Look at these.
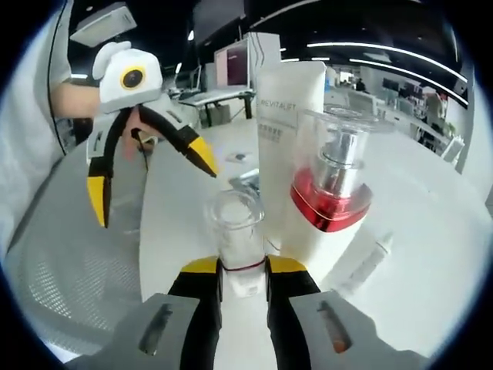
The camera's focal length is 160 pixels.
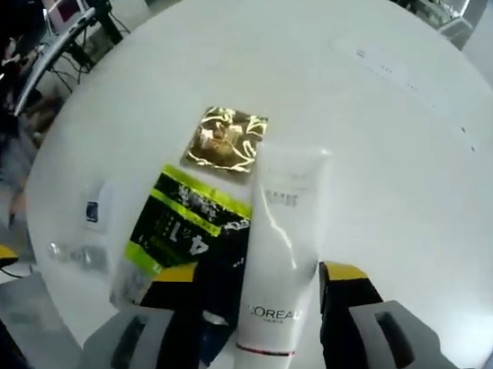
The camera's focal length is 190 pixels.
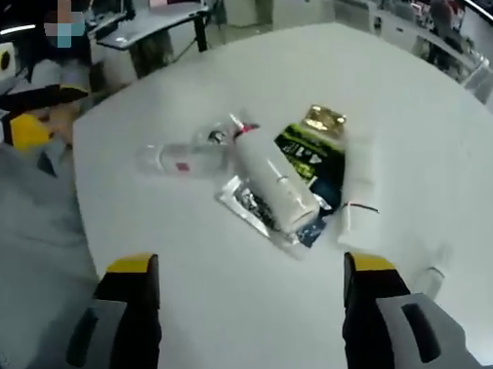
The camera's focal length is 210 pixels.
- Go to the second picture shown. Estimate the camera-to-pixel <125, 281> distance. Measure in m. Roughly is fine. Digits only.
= 0.14
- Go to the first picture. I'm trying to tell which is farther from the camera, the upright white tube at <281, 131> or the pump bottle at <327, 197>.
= upright white tube
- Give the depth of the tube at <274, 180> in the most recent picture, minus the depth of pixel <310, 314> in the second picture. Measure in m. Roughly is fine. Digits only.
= 0.08
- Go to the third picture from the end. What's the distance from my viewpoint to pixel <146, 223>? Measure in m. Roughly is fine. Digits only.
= 0.24
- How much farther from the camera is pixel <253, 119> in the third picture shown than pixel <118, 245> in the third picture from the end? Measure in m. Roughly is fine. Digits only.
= 0.11
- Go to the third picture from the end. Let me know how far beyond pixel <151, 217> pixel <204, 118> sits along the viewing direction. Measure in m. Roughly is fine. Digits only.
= 1.60
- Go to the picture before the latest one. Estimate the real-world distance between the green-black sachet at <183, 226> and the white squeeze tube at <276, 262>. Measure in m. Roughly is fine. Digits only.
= 0.08
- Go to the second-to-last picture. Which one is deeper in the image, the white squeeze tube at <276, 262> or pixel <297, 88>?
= pixel <297, 88>
